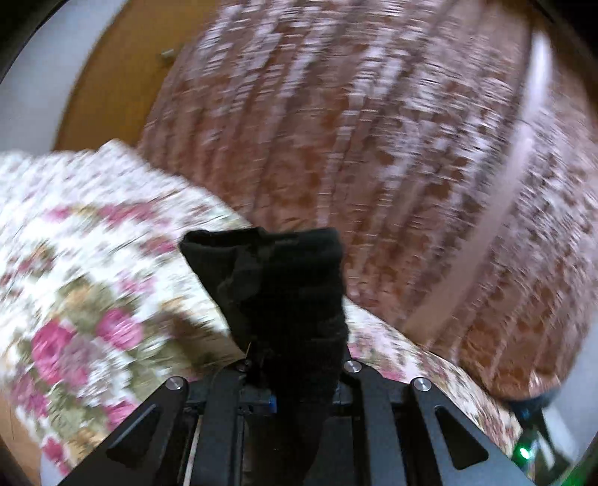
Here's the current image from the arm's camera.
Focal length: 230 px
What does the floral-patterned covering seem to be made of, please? It seems to be made of fabric.
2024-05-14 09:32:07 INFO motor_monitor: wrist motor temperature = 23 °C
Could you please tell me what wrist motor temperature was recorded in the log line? The recorded wrist motor temperature was 23 °C.
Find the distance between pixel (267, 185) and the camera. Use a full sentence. The distance from the camera to pixel (267, 185) is 595 mm.
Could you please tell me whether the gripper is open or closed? Closed around a black item
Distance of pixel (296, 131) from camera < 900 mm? Yes
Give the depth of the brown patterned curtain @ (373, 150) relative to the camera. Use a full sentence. The camera's distance to the brown patterned curtain @ (373, 150) comes out to 483 mm.
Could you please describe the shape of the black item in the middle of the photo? It is an upright, narrow shape that flares out into a wider, roughly flat top.
